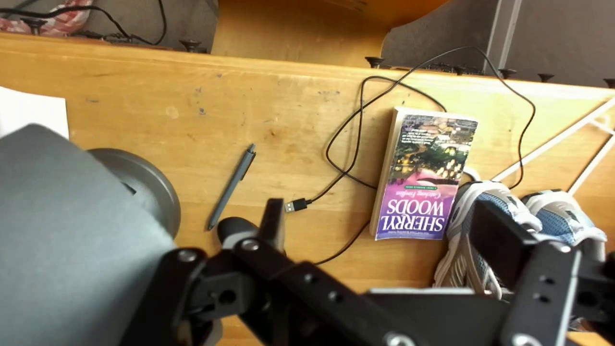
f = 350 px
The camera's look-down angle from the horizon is 70 degrees.
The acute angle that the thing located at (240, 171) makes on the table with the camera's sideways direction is 59 degrees.
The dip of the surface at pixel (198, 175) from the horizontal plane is 0 degrees.
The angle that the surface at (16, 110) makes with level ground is 4 degrees.
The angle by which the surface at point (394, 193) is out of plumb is 79 degrees.
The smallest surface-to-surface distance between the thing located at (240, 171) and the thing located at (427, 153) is 16.2 cm.
